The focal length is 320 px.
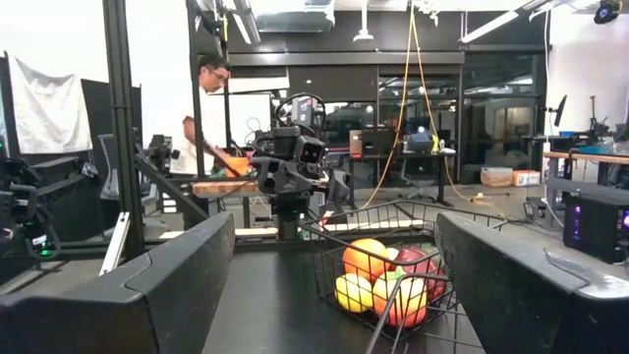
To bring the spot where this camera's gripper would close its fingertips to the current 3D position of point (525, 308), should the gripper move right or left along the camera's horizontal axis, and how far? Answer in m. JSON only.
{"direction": "right", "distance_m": 0.036}

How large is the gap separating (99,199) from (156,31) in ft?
5.842

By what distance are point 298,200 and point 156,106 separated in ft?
9.718

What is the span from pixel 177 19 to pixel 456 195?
4.325m

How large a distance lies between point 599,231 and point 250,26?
4130 mm

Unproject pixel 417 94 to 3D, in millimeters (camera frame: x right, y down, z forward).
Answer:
(1569, -1213, 4810)

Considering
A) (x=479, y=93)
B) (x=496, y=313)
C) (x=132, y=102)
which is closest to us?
(x=496, y=313)

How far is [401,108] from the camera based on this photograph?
4.784 m

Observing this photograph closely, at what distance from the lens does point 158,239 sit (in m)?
0.802

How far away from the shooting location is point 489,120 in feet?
16.984

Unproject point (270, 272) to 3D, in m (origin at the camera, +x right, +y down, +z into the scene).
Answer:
(-0.082, 0.191, 0.636)

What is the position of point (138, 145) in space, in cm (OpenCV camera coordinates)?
(-40.8, -7.3, 75.1)

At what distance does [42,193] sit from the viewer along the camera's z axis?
29.67 inches

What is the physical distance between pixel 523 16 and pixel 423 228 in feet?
18.489

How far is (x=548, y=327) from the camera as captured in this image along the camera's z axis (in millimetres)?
64

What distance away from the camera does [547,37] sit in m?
4.900

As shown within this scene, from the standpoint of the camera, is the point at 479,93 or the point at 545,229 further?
the point at 479,93

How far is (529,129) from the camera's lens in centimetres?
519.5

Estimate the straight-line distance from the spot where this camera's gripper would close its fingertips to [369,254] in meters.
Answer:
0.378

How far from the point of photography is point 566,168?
342.8cm

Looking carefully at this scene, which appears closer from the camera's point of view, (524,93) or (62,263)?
(62,263)

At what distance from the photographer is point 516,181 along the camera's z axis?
530.1 centimetres

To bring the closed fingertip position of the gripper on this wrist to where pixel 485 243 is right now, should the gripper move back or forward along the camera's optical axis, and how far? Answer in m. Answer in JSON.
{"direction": "back", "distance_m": 0.027}

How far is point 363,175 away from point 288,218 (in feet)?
13.564

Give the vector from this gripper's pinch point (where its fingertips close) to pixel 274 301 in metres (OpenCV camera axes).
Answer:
(-0.072, 0.186, 0.416)

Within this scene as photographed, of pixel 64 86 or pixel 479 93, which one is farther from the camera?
pixel 479 93

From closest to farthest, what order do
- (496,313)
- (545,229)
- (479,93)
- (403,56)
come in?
(496,313)
(545,229)
(403,56)
(479,93)
